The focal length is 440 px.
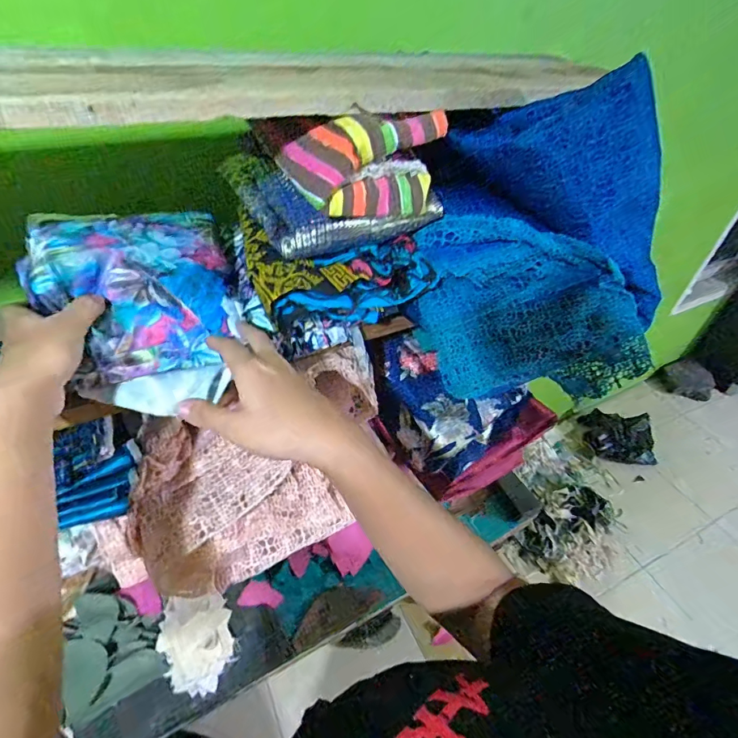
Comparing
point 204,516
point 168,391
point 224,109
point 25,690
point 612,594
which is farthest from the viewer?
point 612,594

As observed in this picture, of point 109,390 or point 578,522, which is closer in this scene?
point 109,390

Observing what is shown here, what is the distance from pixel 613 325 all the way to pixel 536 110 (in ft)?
0.732

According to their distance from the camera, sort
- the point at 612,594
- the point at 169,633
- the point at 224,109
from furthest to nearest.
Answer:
the point at 612,594 > the point at 169,633 > the point at 224,109

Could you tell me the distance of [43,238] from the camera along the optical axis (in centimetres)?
38.2

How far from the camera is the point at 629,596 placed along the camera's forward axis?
1.360m

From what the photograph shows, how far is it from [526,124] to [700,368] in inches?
79.49

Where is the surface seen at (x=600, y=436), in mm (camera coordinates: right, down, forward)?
(928, 271, 1766)

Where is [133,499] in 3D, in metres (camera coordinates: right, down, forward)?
(-0.242, 0.134, 0.453)

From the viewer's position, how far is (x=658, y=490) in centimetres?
166.7

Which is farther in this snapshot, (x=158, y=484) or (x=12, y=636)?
(x=158, y=484)

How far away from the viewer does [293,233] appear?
37.2 centimetres

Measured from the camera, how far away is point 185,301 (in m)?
0.382

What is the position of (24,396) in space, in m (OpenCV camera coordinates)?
(-0.222, 0.018, 0.283)

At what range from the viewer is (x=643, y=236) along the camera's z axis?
44.4 centimetres

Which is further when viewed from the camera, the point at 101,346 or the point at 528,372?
the point at 528,372

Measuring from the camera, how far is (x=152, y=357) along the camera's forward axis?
1.199 feet

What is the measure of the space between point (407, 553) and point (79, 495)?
0.320 metres

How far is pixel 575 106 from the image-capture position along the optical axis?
367 millimetres

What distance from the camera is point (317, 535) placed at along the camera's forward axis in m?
0.521

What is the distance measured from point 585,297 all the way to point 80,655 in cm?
77.4

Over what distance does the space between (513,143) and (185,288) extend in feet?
1.065

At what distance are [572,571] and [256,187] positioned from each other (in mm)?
1490
